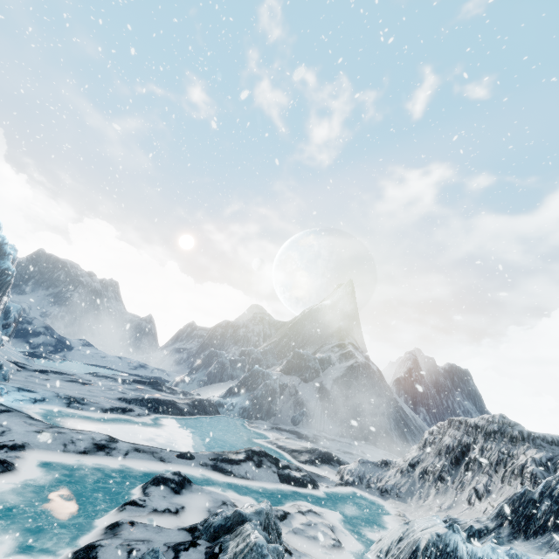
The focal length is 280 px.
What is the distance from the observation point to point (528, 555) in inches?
294

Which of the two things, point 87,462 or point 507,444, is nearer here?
point 87,462

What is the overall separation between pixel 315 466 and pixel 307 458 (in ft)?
3.24

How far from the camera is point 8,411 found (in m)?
11.6

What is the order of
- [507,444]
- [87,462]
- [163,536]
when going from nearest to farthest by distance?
[163,536]
[87,462]
[507,444]

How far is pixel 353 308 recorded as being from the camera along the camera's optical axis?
68.8m

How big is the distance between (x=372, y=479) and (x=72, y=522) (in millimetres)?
13927

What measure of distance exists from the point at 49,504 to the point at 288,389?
109 ft

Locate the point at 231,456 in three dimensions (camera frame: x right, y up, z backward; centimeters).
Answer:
(-227, -828, -1309)

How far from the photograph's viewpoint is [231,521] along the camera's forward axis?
6266mm

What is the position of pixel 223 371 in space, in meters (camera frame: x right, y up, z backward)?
(-9.42, -15.40, -46.72)

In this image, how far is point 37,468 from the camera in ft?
28.5

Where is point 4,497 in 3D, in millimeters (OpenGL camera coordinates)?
(-6903, -5476, -7023)

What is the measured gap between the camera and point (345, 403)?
120 ft

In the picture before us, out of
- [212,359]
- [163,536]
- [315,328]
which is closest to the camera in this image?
[163,536]

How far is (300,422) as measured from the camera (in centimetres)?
3300

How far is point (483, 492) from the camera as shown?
12.4 m

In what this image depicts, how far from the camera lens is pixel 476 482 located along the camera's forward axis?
1304 centimetres

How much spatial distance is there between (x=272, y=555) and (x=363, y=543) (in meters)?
6.08

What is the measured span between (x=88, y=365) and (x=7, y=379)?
39682 mm

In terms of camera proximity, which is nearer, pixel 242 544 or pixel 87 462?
pixel 242 544

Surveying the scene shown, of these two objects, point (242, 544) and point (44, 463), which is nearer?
point (242, 544)

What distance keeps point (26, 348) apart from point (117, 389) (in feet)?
134
